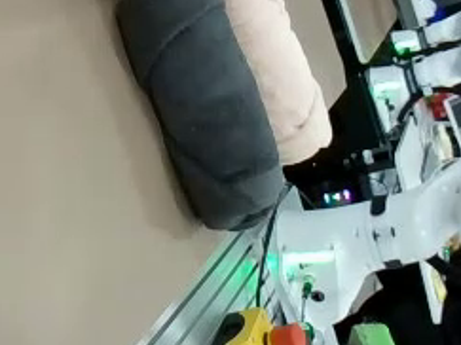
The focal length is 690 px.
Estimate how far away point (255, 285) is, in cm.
96.4
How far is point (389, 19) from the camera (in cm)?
253.9
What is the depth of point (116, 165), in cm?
46.2
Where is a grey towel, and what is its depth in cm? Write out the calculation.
Position in the image: (198, 86)
Endpoints: (154, 112), (250, 73)
Apparent span = √((250 - 154)² + (112 - 73)²) = 104 px
Physical span ≈ 7.8 cm
Distance from the camera = focal length · physical span / apparent span = 690 · 7.8 / 104 = 51.8 cm
